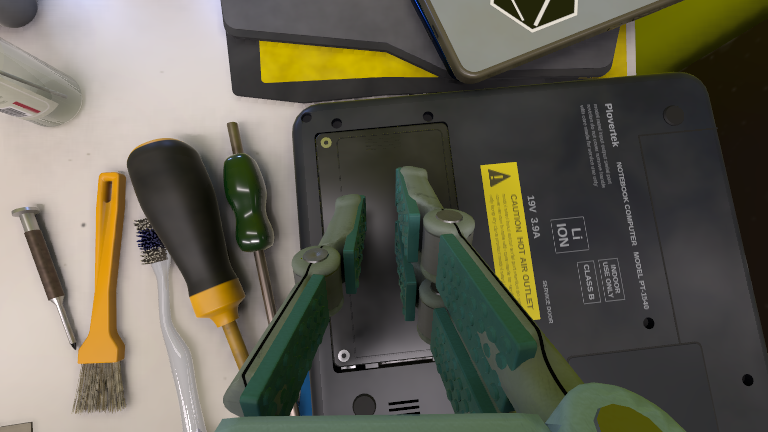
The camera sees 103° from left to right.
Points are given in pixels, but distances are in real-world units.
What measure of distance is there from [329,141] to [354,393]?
0.448 ft

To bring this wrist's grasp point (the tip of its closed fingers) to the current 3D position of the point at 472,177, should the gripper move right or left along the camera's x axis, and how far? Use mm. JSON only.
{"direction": "right", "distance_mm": 52}

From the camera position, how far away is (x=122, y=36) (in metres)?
0.201

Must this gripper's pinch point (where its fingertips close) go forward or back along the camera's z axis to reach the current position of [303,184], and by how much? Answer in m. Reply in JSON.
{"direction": "forward", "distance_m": 0.043}

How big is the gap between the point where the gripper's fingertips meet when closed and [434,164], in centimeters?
6.4

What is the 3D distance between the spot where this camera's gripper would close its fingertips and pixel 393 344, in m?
0.071

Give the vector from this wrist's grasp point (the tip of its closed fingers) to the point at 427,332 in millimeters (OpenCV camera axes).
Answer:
(16, 33, -28)

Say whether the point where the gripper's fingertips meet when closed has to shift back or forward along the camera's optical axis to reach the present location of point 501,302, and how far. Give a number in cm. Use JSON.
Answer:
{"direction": "back", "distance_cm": 7.1}

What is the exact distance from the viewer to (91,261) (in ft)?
0.608

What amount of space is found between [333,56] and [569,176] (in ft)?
0.532

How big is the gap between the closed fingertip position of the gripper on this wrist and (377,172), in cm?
5.2

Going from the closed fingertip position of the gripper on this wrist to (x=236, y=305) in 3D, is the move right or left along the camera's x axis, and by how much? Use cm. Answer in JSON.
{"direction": "left", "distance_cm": 8.0}

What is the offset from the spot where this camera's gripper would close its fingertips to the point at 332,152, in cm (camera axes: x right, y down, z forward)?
(-2.8, -4.2, 4.4)

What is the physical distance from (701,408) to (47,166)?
1.316ft

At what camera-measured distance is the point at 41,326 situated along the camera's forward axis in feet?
0.594

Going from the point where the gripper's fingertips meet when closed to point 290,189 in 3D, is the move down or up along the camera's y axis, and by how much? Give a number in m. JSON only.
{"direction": "up", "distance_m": 0.022}

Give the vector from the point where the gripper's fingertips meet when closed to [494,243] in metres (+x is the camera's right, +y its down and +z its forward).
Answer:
(0.063, 0.009, 0.041)

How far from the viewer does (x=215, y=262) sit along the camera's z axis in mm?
165

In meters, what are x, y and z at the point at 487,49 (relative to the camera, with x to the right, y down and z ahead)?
(0.060, -0.096, 0.178)

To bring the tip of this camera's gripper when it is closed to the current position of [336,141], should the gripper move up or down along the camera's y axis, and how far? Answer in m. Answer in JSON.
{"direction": "up", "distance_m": 0.048}
